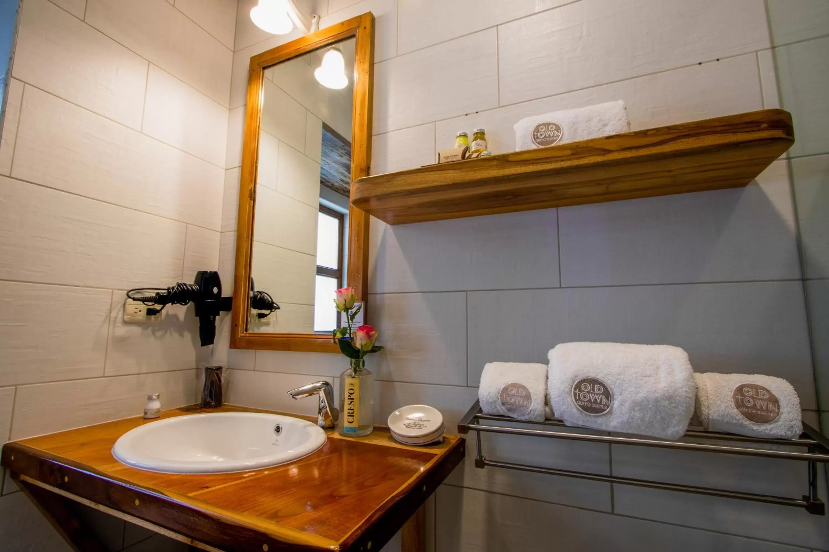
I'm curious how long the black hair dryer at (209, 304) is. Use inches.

8.7

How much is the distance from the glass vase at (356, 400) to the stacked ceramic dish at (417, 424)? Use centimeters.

15.6

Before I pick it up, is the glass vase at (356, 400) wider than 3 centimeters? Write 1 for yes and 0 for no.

1

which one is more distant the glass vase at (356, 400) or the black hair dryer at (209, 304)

black hair dryer

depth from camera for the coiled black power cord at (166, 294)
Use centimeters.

125.4

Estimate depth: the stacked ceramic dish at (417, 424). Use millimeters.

1003

